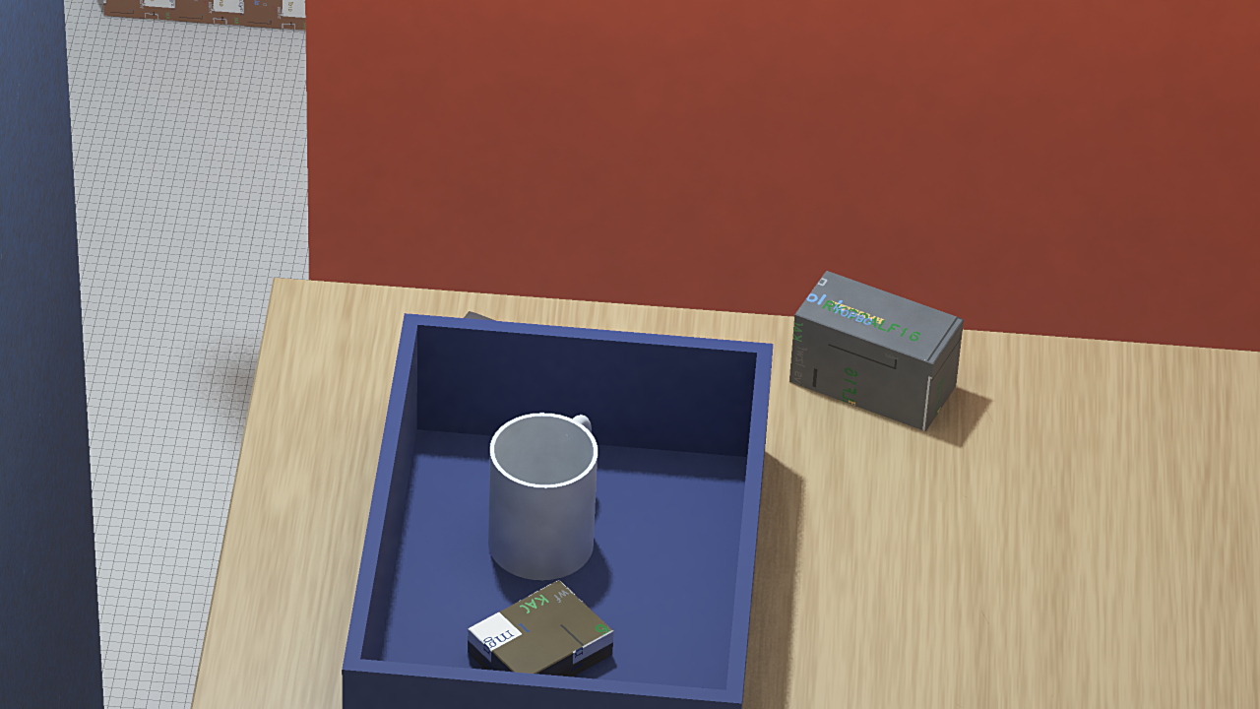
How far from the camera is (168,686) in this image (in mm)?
4550

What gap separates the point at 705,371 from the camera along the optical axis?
381.4 centimetres

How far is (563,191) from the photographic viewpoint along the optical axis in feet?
14.25

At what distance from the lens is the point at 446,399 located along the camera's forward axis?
3.86 metres

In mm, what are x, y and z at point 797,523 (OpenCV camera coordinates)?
(136, 137, 3824)

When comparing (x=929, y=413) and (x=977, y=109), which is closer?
(x=929, y=413)

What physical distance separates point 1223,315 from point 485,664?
1.01m

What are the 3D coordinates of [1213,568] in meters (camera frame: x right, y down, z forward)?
(0.471, 0.173, 3.803)

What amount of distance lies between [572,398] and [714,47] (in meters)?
0.50

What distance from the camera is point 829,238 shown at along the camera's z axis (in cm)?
435.8

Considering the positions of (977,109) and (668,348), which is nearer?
(668,348)

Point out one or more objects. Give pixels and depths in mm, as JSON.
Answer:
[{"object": "mug", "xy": [542, 495], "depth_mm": 3698}]

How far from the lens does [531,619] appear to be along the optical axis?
12.103 feet

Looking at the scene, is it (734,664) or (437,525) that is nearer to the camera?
(734,664)

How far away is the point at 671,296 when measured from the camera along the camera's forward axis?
442.0 centimetres

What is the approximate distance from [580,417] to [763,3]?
1.851 ft

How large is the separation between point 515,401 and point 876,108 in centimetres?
56.9

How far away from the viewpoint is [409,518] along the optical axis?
149.91 inches
